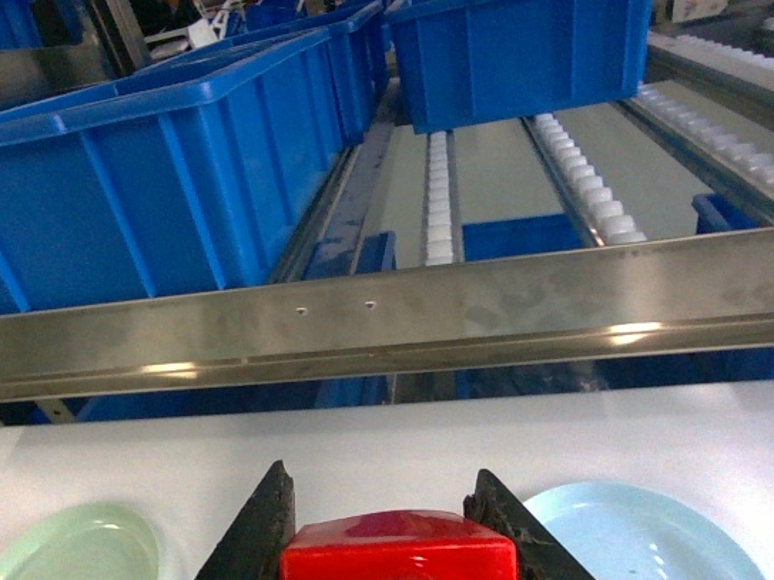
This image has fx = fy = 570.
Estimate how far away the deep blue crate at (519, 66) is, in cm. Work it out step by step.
Real span ≈ 33.4 cm
Edges: (398, 66), (643, 66)
Span in pixels = 643 − 398 = 245 px
Depth = focal length × real span / span in pixels = 570 × 33.4 / 245 = 77.7 cm
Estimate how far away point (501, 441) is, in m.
0.504
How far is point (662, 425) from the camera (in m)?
0.479
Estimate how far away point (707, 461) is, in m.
0.446
